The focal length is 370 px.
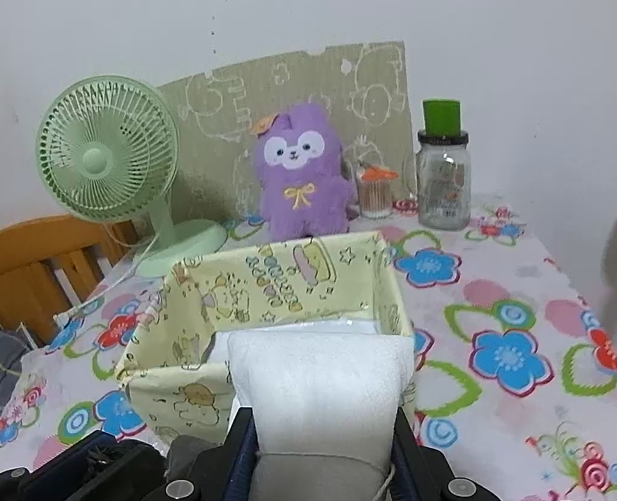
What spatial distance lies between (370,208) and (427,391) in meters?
0.36

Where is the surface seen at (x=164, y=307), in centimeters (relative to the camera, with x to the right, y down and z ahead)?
(-12.2, 4.5, 29.5)

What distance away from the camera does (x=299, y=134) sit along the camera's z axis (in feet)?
1.80

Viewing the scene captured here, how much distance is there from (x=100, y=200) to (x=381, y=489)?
0.50 meters

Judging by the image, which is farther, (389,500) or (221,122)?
(221,122)

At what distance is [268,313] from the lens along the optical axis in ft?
1.17

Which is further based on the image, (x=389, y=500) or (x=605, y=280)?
(x=605, y=280)

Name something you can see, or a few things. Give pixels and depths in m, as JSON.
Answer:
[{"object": "yellow cartoon-print fabric box", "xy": [184, 394], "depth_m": 0.212}, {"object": "white soft pack", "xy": [317, 388], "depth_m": 0.103}]

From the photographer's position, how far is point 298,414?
99 mm

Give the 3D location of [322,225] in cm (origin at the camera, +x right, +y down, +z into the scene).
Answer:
(2.0, -3.6, 53.8)

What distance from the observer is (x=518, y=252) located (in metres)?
0.44

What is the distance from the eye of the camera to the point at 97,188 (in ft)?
1.44

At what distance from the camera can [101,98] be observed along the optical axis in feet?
1.29

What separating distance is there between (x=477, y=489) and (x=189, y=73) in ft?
2.22

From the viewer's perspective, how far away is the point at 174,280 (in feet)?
1.06

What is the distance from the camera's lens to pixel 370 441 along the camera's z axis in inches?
3.64

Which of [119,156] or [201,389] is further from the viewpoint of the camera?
[119,156]

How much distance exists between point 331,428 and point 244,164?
0.60 m
